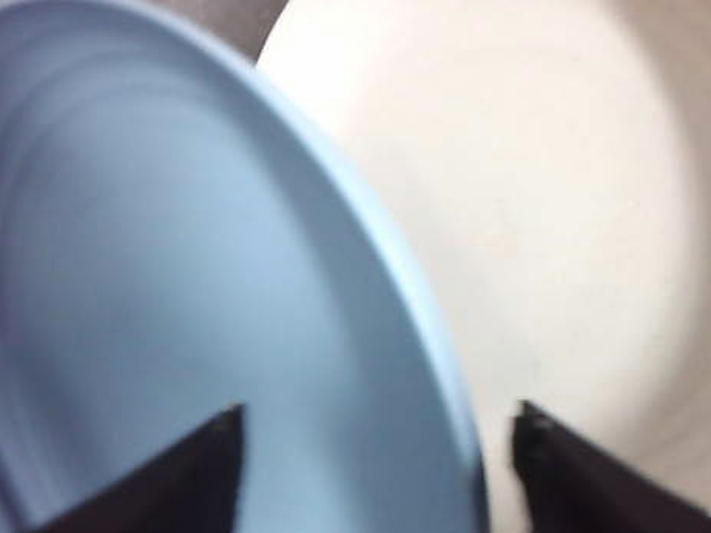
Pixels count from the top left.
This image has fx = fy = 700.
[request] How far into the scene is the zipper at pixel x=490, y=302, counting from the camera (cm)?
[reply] This photo doesn't show any zipper.
[request] What's the z-distance of the surface at x=585, y=499 from the camera (cm)?
[reply] Approx. 9.6 centimetres
[request] distance from camera to the surface at x=281, y=265 (cm)?
[reply] Approx. 16.2 centimetres
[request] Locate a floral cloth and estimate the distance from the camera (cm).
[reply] The camera can't see the floral cloth from here.
[request] Depth of the blue plate at pixel x=151, y=268 from the viewer (cm)?
[reply] Approx. 18.3 centimetres
